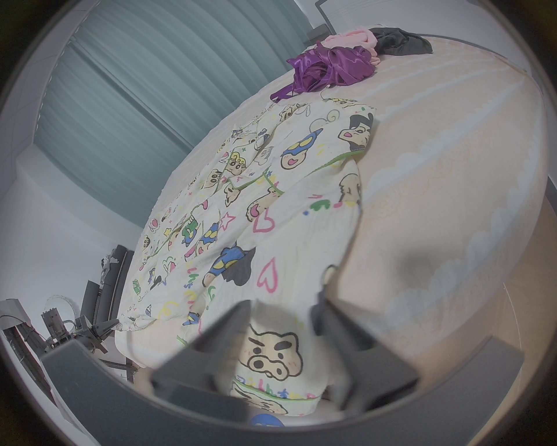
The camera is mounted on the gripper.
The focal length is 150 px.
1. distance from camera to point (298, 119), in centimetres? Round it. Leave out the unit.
19
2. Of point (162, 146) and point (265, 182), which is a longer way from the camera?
point (162, 146)
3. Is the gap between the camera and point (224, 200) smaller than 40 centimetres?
Yes
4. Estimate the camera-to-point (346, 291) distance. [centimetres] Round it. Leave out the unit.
7
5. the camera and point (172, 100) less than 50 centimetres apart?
No
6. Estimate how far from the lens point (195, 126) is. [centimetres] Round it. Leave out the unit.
125
